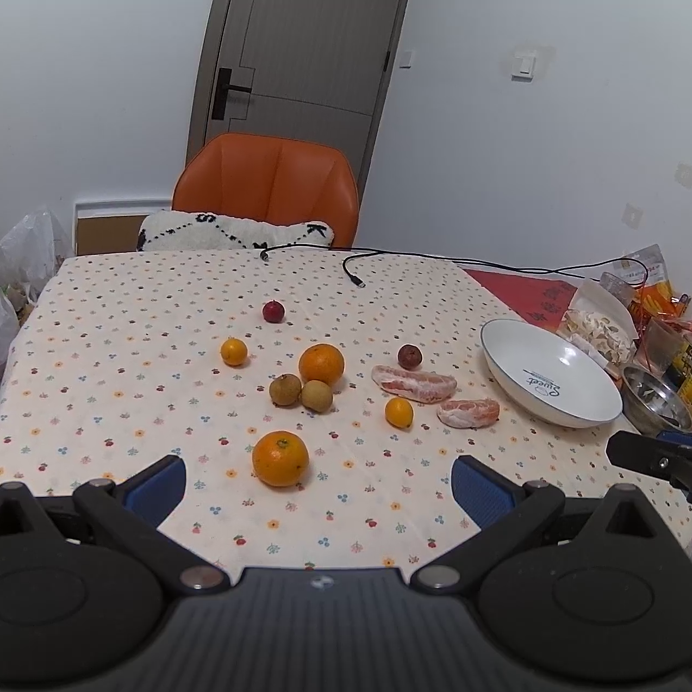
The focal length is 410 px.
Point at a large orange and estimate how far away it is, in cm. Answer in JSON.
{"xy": [280, 457], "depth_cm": 26.1}
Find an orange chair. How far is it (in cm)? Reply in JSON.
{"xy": [265, 182], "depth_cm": 99.8}
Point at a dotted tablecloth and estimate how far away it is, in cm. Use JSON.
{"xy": [117, 336], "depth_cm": 37.8}
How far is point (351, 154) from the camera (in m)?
1.795
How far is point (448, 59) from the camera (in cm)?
123.6
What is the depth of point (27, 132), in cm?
113.0
